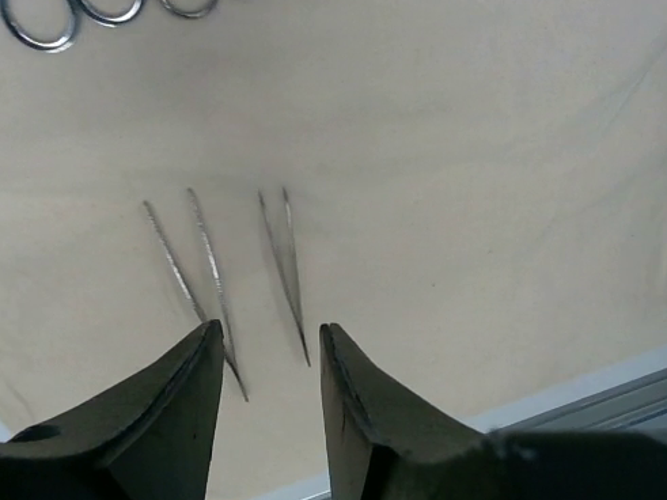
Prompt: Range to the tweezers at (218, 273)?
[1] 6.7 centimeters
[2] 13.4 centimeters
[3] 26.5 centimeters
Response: 3

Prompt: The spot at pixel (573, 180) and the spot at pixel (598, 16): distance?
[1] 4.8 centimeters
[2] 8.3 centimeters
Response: 2

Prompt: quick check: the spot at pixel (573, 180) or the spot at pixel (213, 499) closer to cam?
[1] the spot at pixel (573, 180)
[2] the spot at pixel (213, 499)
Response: 1

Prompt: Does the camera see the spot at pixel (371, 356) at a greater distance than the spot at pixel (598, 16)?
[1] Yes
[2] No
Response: 1

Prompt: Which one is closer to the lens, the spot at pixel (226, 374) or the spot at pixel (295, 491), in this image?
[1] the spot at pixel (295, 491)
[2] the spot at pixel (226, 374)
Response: 2

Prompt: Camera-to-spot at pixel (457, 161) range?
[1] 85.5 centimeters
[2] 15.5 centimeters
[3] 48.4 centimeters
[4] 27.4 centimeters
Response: 4

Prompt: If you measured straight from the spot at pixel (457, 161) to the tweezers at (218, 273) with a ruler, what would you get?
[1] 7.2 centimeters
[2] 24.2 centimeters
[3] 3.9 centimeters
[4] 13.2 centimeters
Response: 4

